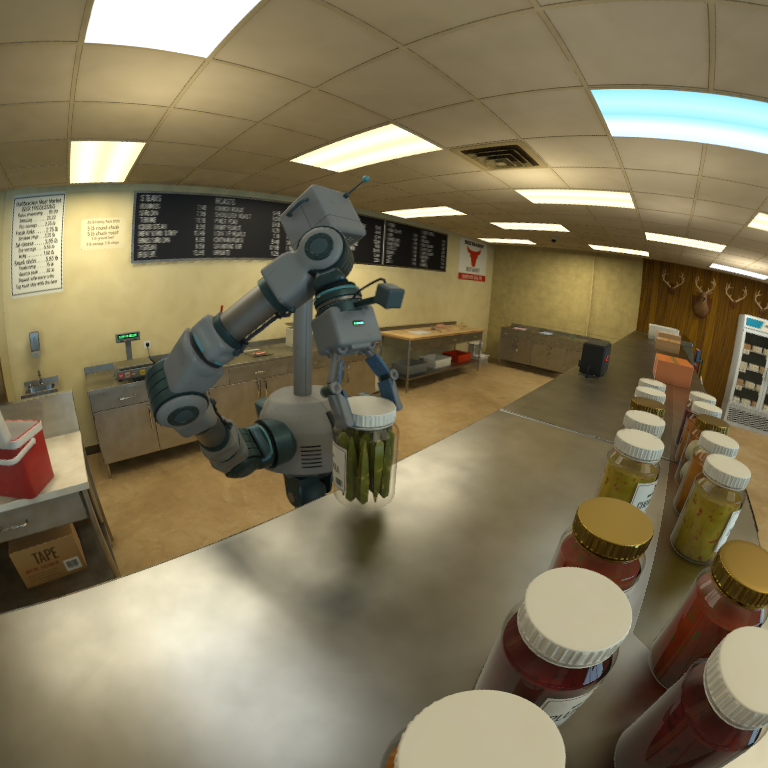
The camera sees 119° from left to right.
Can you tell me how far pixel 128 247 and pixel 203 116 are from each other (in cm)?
198.3

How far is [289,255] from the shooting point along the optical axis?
1.463ft

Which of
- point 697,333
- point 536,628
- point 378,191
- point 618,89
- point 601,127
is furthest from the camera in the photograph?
point 697,333

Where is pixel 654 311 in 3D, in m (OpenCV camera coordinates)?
(5.487, -1.471, 5.978)

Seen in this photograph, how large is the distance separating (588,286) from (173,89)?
7874mm

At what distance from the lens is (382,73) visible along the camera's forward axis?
1330 mm

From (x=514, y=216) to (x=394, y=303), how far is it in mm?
5112

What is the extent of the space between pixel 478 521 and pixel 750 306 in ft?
26.821

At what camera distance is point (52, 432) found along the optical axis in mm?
1604

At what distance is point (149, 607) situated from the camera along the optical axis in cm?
27.2

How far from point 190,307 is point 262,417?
342.5 centimetres

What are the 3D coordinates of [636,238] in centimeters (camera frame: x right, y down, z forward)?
(376.5, -217.0, 430.0)

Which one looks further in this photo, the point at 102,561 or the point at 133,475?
the point at 133,475

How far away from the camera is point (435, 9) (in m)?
0.814

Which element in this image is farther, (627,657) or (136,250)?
(136,250)

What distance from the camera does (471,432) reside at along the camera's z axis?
2.514 ft

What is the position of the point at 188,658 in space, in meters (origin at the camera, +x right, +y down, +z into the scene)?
(-0.173, 0.243, 0.229)

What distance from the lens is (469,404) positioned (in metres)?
5.385

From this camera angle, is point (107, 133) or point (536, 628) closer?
point (536, 628)

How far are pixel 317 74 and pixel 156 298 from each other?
9.661 feet

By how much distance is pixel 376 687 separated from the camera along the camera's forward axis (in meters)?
0.232

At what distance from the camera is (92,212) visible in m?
2.538

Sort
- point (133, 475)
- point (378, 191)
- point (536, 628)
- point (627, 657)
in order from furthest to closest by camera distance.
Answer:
point (378, 191)
point (133, 475)
point (627, 657)
point (536, 628)
